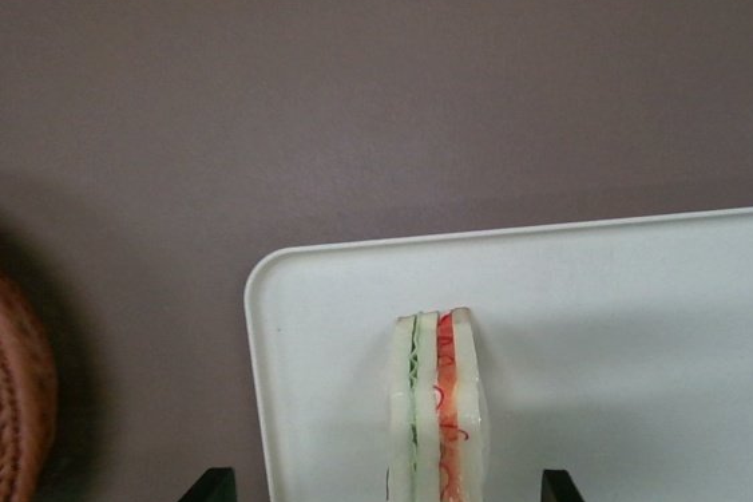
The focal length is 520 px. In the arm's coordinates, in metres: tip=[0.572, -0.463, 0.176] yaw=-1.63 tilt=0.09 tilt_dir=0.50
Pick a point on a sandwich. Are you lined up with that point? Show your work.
Sandwich: at (435, 442)
Going straight down, the gripper lands at: (419, 386)
Error right in the image ~ 0.009 m
Error up in the image ~ -0.024 m
Image right, in the arm's axes = (cos(yaw), sin(yaw)) = (cos(-1.63), sin(-1.63)) = (-0.059, -0.998)
Image up, in the arm's axes = (-sin(yaw), cos(yaw)) = (0.998, -0.059)
Move = error right * image right + error up * image up = 0.009 * (-0.059, -0.998) + (-0.024) * (0.998, -0.059) = (-0.024, -0.008) m
Goal = tip + move = (0.572, -0.463) + (-0.024, -0.008) = (0.548, -0.471) m
Length of the move = sqrt((-0.024)**2 + (-0.008)**2) = 0.025 m
Lined up (within 0.02 m)? 0.025 >= 0.02, so no
